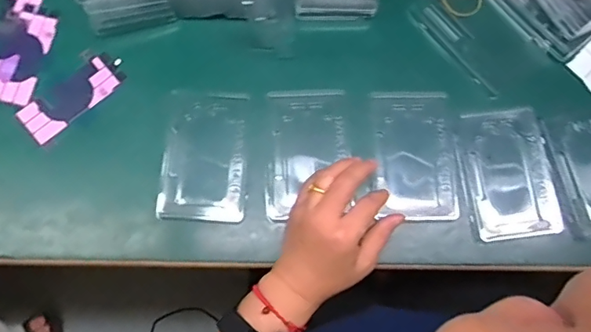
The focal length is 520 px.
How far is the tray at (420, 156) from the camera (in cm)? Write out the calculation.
Edges: (411, 91), (420, 221)
True size: about 13.2 cm
Size in pixels = sqrt((420 - 411)^2 + (221 - 91)^2) = 130 px
Depth = focal length * true size / size in pixels = 520 * 13.2 / 130 = 52.8 cm
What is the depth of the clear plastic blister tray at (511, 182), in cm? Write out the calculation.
Edges: (495, 111), (523, 238)
True size: about 13.2 cm
Size in pixels = sqrt((523 - 495)^2 + (238 - 111)^2) = 130 px
Depth = focal length * true size / size in pixels = 520 * 13.2 / 130 = 52.8 cm
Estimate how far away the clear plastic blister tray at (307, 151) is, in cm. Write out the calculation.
Edges: (285, 91), (285, 220)
True size: about 13.0 cm
Size in pixels = 220 - 91 = 129 px
Depth = focal length * true size / size in pixels = 520 * 13.0 / 129 = 52.4 cm
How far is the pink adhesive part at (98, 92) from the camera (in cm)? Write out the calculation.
Edges: (27, 130), (112, 65)
True size: about 11.1 cm
Size in pixels = sqrt((112 - 27)^2 + (130 - 65)^2) = 107 px
Depth = focal length * true size / size in pixels = 520 * 11.1 / 107 = 53.9 cm
